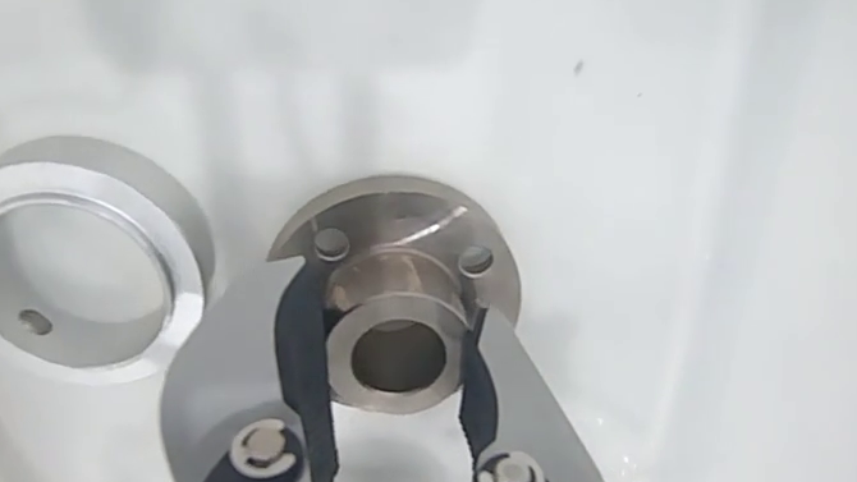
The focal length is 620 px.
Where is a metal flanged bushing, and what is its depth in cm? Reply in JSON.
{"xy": [412, 256], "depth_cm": 12.5}
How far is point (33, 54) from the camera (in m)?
0.104
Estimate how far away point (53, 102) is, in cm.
10.9
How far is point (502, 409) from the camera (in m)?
0.104
